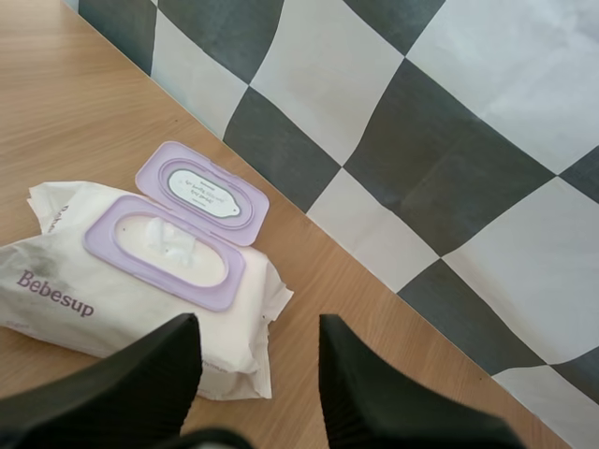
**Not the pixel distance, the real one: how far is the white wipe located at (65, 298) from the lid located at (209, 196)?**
5.4 inches

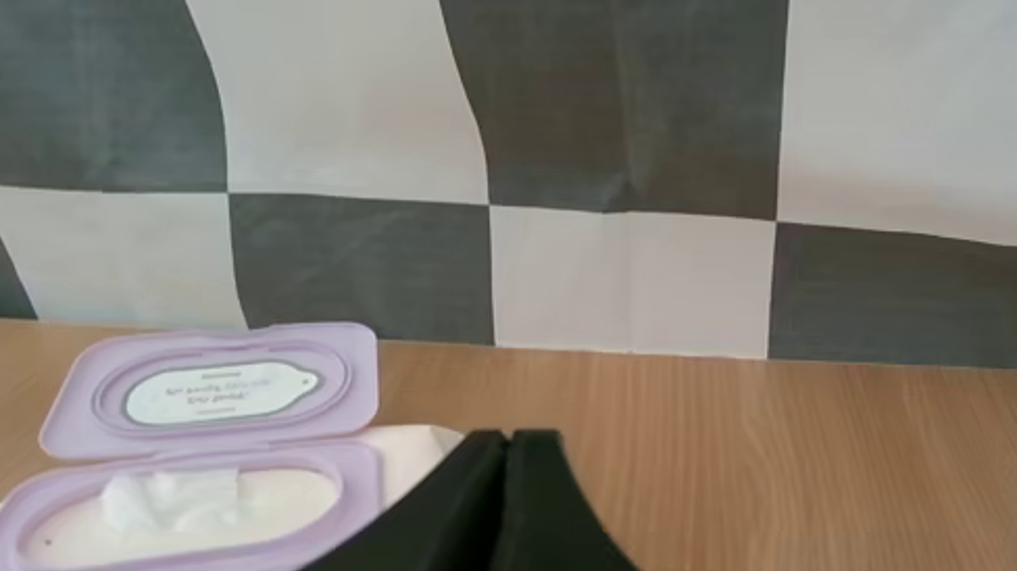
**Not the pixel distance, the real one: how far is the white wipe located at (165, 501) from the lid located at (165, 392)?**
2.7 inches

